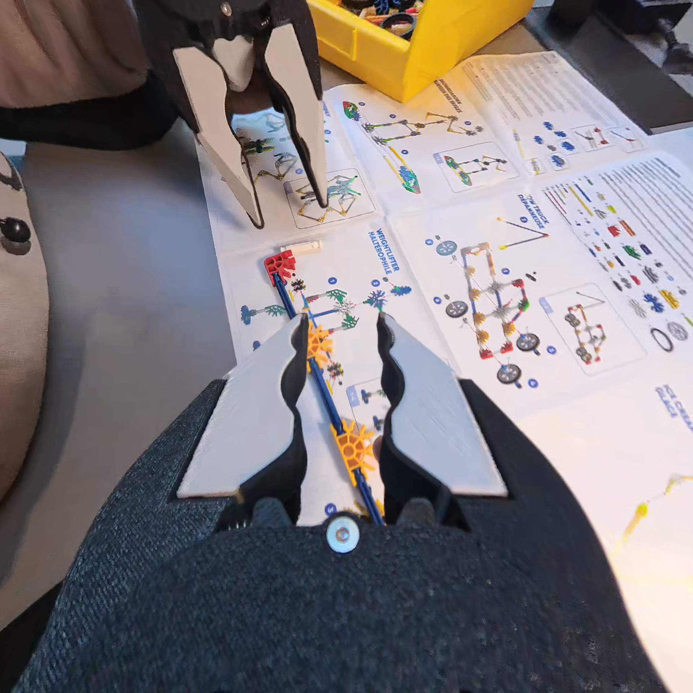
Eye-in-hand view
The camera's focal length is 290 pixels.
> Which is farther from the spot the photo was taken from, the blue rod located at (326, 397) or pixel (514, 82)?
pixel (514, 82)
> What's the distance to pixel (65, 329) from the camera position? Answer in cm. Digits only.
20.7
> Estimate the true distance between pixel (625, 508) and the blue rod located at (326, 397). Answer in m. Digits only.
0.187
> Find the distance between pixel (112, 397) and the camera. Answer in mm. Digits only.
190
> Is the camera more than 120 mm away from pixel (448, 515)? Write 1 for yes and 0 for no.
0
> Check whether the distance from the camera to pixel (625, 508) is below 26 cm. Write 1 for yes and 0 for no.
1
